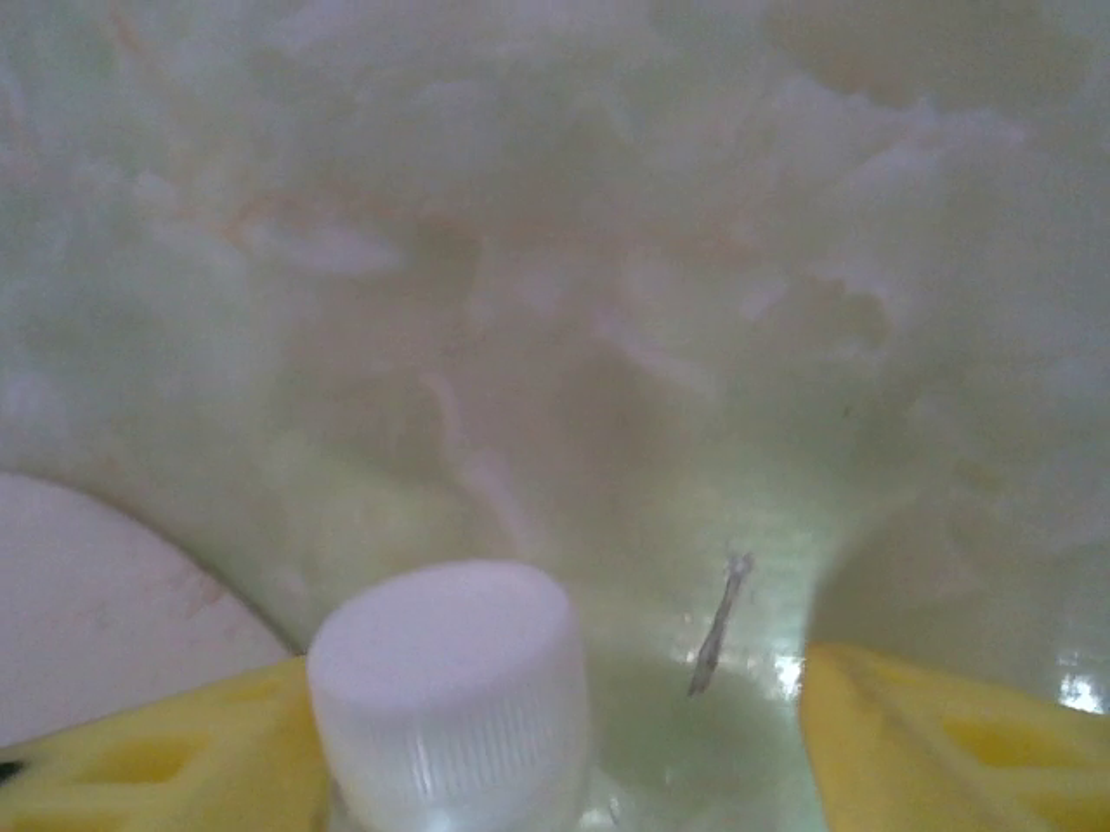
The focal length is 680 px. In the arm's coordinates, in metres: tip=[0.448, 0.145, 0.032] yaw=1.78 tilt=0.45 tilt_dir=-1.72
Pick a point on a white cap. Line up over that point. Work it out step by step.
White cap: at (448, 675)
Spot straight below the gripper: (572, 681)
Gap right in the picture ≈ -0.003 m
Gap up in the picture ≈ 0.016 m
Picture right, in the arm's axes = (cos(yaw), sin(yaw)) = (cos(1.78), sin(1.78)) = (-0.208, 0.978)
Picture up, in the arm's axes = (-sin(yaw), cos(yaw)) = (-0.978, -0.208)
Move = gap right × picture right + gap up × picture up = -0.003 × (-0.208, 0.978) + 0.016 × (-0.978, -0.208) = (-0.015, -0.006) m
Goal = tip + move = (0.448, 0.145) + (-0.015, -0.006) = (0.433, 0.139) m
Distance to move = √((-0.015)² + (-0.006)²) = 0.016 m
Lined up before moving (within 0.02 m)? 0.016 < 0.02, so yes
